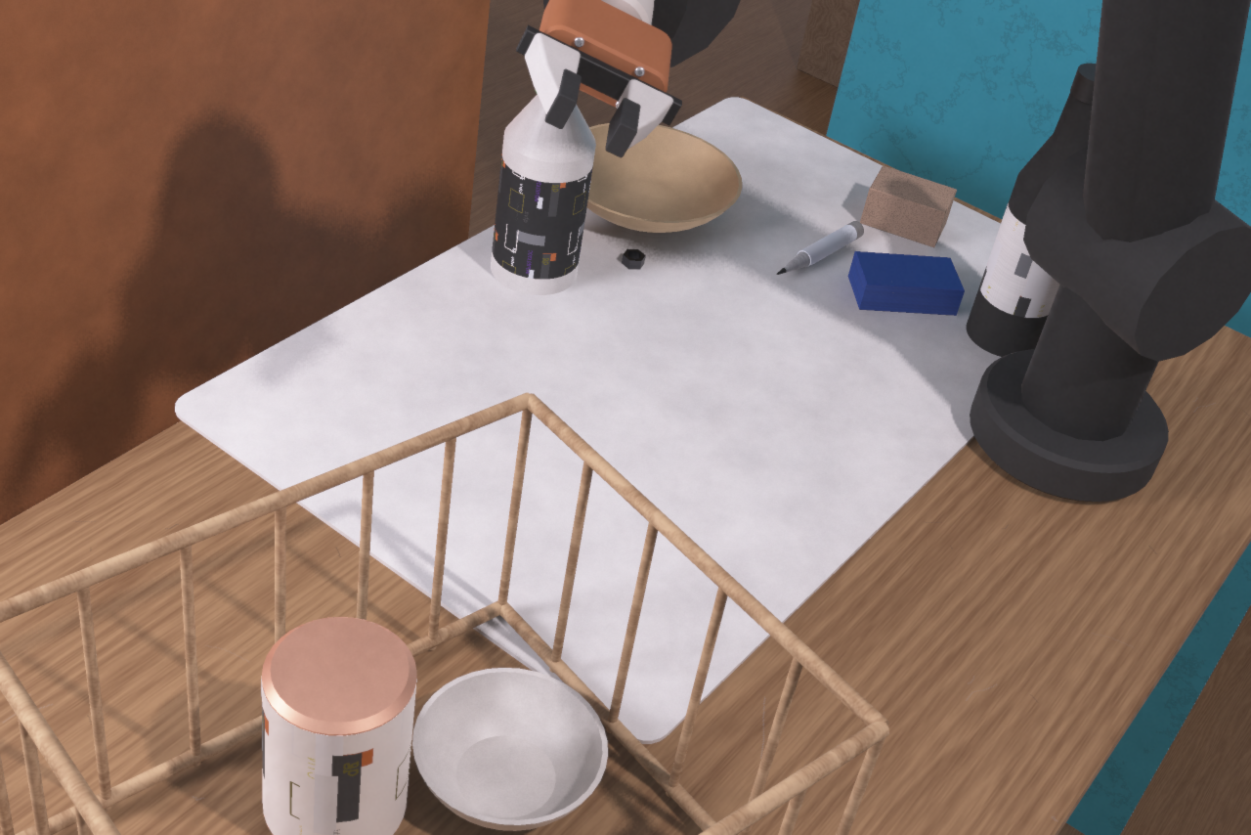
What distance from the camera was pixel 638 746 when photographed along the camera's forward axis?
88.3 centimetres

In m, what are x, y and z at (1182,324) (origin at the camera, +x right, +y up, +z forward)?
(0.361, 0.061, 1.031)

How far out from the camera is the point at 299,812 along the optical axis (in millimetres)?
783

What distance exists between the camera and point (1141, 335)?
101.6 centimetres

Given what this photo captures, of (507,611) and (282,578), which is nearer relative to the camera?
(282,578)

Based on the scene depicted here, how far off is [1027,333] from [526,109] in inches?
16.50

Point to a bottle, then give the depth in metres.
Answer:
[541,201], 1.158 metres

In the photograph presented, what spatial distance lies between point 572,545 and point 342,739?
0.177 m

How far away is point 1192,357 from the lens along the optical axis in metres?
1.278

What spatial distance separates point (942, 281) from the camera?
125.9 centimetres

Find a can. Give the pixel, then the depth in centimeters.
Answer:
(337, 728), 74.2 centimeters

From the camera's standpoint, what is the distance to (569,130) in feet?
3.733

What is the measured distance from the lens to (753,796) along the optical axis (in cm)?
80.6

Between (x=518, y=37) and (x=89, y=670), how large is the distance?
9.375 ft

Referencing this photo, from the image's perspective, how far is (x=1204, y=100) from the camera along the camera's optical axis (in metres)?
0.920

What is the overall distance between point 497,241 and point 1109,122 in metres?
0.461

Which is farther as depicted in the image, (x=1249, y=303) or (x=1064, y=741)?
(x=1249, y=303)

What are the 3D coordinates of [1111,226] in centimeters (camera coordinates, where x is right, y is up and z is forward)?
(30.8, 12.1, 100.6)

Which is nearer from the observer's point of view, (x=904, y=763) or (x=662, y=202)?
(x=904, y=763)
